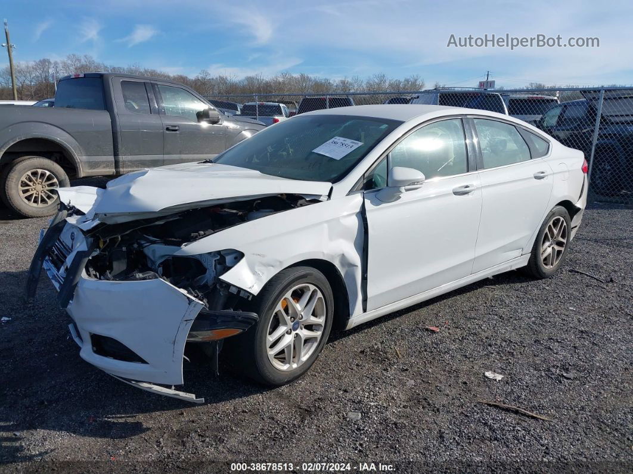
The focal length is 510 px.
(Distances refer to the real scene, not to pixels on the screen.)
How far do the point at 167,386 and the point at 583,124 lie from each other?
10294 millimetres

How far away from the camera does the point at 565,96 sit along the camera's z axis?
39.7 feet

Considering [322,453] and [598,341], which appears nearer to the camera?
[322,453]

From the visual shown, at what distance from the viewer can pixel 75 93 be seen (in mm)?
8086

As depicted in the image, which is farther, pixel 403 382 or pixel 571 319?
pixel 571 319

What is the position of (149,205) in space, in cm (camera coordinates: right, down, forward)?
(-94, -18, 289)

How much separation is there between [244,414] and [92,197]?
73.8 inches

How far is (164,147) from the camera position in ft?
26.8

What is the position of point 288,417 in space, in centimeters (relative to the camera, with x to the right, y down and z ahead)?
(-16, 103, 293)

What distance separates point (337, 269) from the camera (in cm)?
331

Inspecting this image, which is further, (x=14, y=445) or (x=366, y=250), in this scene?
(x=366, y=250)

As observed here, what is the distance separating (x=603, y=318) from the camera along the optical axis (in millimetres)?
4434

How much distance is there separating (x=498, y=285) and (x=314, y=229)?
2.74 metres

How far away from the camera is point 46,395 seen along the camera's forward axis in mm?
3080

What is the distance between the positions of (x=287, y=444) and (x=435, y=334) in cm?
175

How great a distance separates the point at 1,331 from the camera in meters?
3.88

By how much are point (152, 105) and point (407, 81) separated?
22.9 metres

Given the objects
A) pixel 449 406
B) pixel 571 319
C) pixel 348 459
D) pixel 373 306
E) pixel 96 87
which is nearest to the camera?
pixel 348 459

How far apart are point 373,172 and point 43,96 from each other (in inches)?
1488

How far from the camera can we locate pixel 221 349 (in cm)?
287

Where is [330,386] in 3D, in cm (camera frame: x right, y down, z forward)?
(9, 95, 327)

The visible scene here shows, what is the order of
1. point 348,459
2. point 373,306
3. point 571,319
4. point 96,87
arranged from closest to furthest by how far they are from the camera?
point 348,459
point 373,306
point 571,319
point 96,87

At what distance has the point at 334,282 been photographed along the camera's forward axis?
11.2 feet
